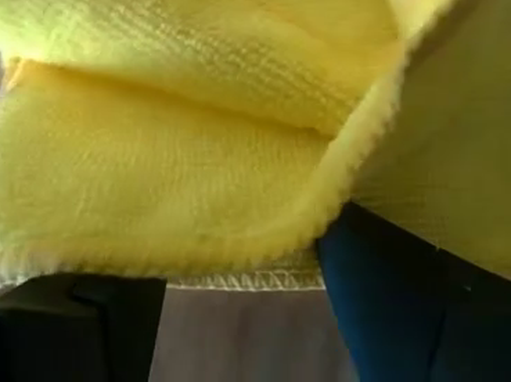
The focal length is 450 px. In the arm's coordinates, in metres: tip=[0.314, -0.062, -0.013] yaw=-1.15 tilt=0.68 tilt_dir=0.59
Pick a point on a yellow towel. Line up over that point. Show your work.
Yellow towel: at (202, 15)
Where the gripper would land: (249, 215)
Gap right in the picture: about -0.009 m
Gap up in the picture: about 0.044 m
Picture right, in the arm's axes = (cos(yaw), sin(yaw)) = (cos(-1.15), sin(-1.15)) = (0.408, -0.913)
Picture up, in the arm's axes = (-sin(yaw), cos(yaw)) = (0.913, 0.408)
Move = gap right * picture right + gap up * picture up = -0.009 * (0.408, -0.913) + 0.044 * (0.913, 0.408) = (0.036, 0.026) m
Goal = tip + move = (0.314, -0.062) + (0.036, 0.026) = (0.350, -0.036) m
Length of the move = sqrt(0.036^2 + 0.026^2) = 0.044 m
Lined up to begin with (within 0.02 m)? 0.044 >= 0.02, so no
